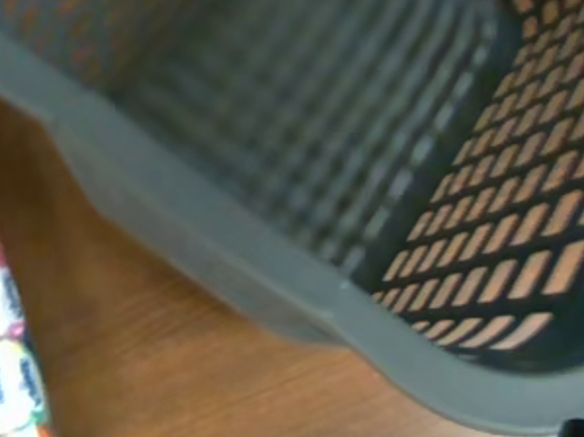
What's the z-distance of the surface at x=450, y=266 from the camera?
0.374 m.
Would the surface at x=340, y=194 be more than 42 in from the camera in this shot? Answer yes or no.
No.
